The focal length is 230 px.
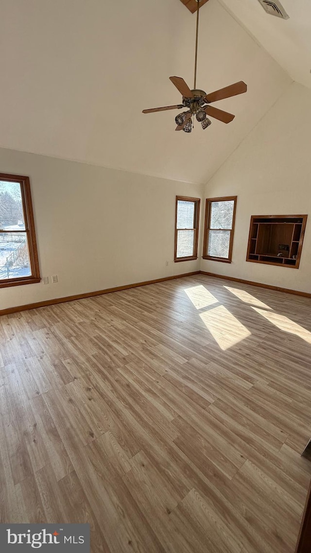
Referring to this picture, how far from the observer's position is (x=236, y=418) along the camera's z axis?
5.70 ft

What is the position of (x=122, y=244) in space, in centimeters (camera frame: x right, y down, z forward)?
(-71, -69, 489)

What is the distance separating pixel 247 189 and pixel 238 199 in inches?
11.8

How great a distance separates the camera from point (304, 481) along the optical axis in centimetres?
133

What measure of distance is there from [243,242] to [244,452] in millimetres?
4845

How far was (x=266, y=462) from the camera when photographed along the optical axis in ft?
4.67

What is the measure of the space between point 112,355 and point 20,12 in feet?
11.5

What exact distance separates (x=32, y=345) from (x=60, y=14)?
3.56m

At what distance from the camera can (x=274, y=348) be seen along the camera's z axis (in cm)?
274

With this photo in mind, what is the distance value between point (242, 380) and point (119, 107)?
3.98 metres

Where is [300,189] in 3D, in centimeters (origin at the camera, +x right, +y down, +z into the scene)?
(292, -175, 455)

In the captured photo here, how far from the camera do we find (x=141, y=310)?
389cm

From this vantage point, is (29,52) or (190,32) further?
(190,32)

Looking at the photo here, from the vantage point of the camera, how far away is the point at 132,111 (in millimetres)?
3521

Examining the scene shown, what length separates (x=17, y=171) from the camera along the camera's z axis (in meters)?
3.45

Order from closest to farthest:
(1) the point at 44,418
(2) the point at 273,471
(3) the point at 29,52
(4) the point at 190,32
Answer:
1. (2) the point at 273,471
2. (1) the point at 44,418
3. (3) the point at 29,52
4. (4) the point at 190,32

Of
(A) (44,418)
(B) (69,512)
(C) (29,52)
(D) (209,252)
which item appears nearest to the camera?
(B) (69,512)

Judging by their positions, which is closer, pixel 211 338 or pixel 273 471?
pixel 273 471

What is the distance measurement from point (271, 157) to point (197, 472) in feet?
18.4

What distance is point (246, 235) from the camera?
5.52 meters

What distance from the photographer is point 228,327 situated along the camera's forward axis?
3.27m

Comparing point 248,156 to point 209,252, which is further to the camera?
point 209,252

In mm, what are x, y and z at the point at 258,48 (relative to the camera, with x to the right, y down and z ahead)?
(1552, -3421, 3393)
